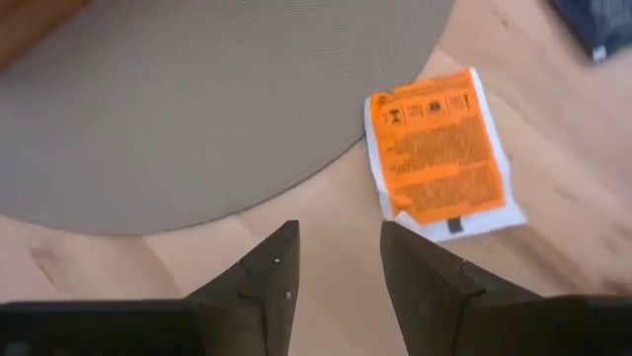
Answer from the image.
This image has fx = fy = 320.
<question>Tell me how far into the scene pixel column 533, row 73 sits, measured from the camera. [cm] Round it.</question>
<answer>Roughly 16 cm</answer>
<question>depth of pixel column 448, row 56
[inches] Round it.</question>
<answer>Roughly 7 in</answer>
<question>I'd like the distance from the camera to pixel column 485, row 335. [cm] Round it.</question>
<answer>Roughly 5 cm</answer>
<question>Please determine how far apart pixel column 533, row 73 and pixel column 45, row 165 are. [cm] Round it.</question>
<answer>Roughly 26 cm</answer>
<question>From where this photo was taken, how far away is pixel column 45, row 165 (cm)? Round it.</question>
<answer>Roughly 17 cm</answer>
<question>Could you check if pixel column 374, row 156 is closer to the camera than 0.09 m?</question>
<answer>No</answer>
